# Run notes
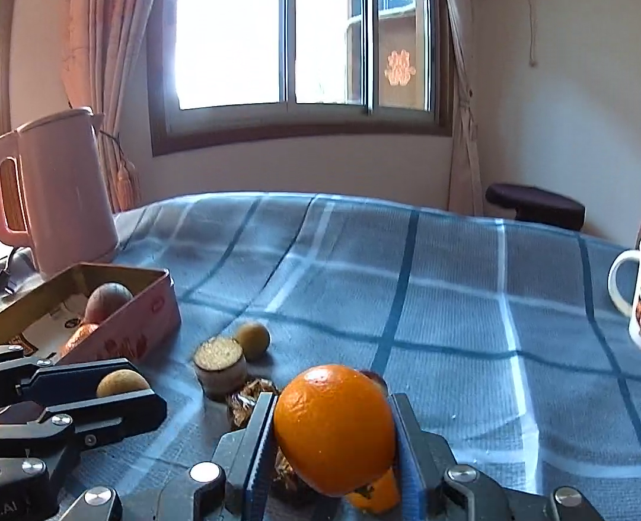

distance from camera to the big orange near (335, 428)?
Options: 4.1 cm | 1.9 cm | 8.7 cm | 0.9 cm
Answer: 8.7 cm
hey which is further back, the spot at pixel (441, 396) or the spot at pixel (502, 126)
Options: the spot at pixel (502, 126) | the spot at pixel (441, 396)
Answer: the spot at pixel (502, 126)
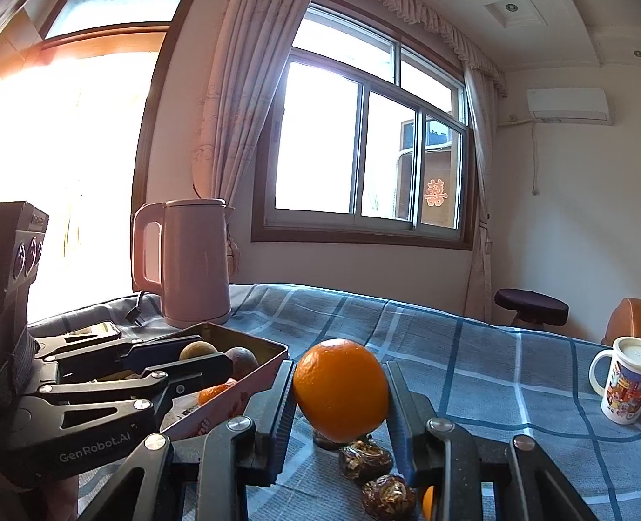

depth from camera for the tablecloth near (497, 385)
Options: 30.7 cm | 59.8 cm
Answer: 30.7 cm
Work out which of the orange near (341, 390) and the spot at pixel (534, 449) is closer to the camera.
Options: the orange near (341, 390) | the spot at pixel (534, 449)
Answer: the spot at pixel (534, 449)
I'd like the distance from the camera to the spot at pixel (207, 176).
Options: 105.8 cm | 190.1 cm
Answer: 105.8 cm
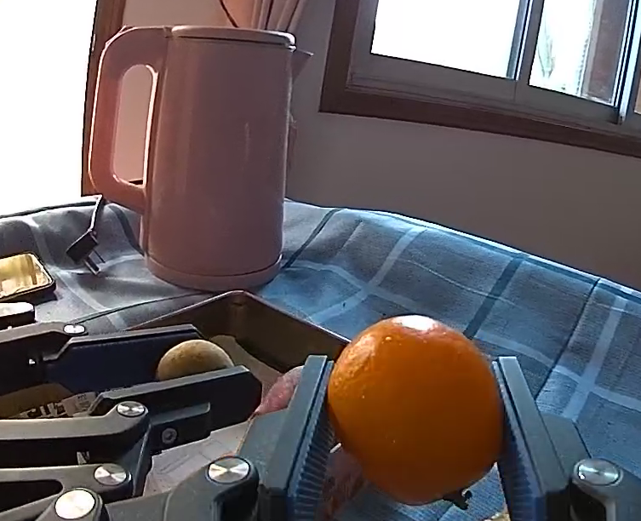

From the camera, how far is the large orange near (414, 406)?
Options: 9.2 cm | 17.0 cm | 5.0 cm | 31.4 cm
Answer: 9.2 cm
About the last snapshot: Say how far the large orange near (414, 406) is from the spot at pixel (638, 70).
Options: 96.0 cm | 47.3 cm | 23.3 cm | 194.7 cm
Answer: 194.7 cm
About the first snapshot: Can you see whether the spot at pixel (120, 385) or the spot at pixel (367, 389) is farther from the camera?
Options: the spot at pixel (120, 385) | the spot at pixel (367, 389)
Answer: the spot at pixel (120, 385)
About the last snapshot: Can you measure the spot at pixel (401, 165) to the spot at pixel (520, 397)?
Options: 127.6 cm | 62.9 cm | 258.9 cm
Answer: 127.6 cm
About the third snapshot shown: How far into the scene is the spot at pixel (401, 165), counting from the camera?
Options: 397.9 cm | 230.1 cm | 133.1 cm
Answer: 133.1 cm
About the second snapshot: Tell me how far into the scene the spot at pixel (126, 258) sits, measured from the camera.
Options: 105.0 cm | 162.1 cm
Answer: 105.0 cm
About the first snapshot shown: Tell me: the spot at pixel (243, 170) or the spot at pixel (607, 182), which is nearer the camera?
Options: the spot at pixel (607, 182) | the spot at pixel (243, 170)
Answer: the spot at pixel (243, 170)
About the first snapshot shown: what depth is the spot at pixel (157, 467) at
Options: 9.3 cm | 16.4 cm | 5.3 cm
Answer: 16.4 cm
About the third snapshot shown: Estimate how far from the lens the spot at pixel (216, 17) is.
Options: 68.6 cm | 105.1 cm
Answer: 105.1 cm
